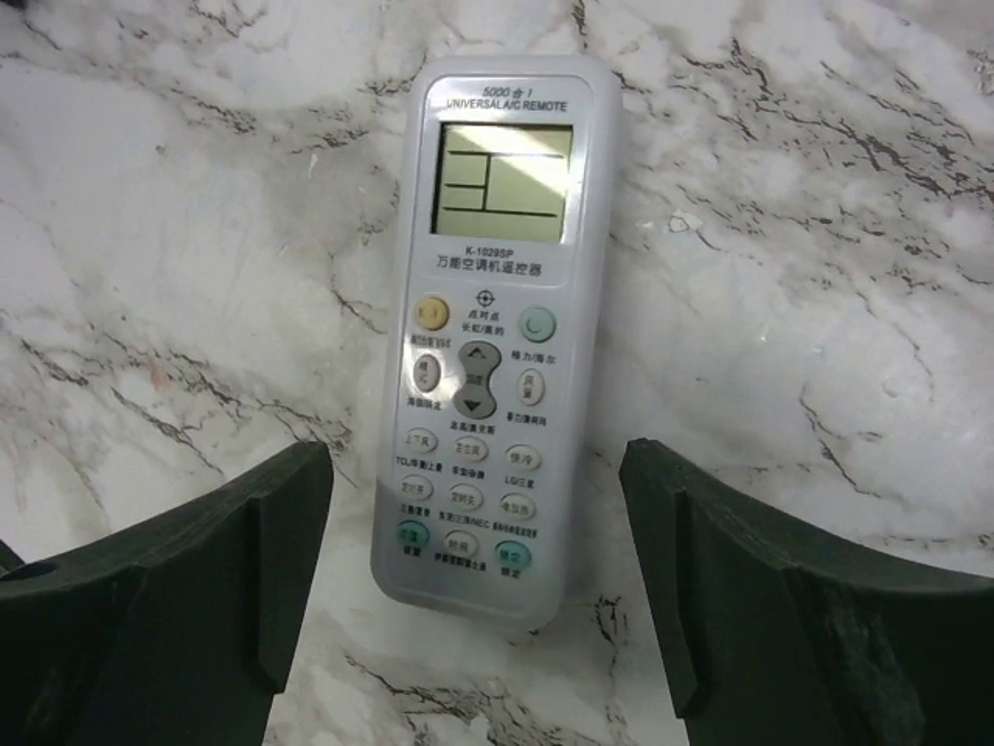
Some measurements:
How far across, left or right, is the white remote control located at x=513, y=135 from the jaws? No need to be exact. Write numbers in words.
one centimetre right
